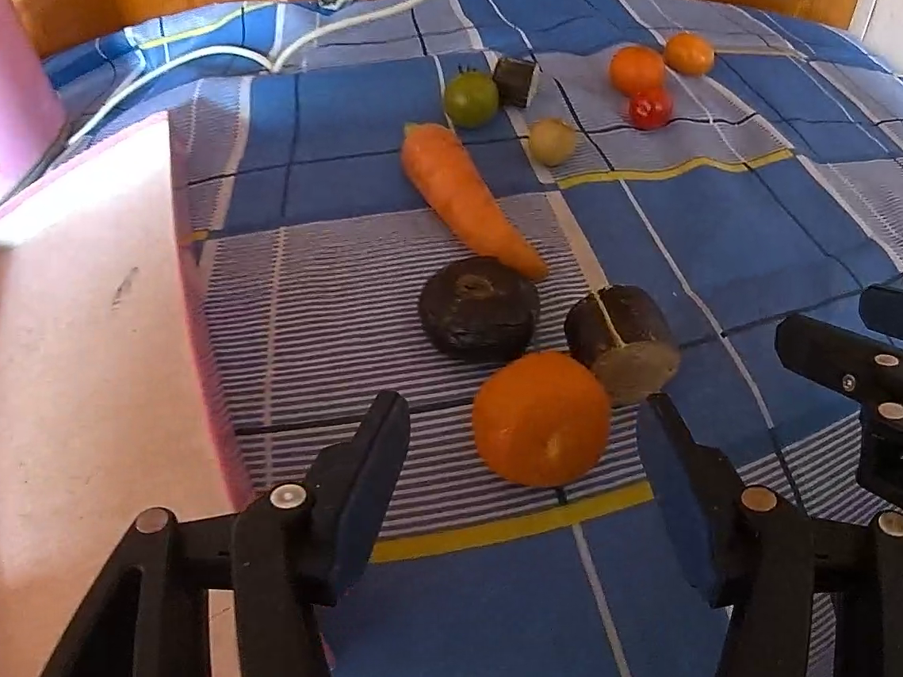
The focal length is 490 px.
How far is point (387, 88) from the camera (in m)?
0.291
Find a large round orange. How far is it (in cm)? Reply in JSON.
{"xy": [541, 415], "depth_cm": 12.6}
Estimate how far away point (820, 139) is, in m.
0.305
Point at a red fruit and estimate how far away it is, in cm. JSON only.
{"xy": [651, 108], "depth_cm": 27.6}
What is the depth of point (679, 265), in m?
0.210
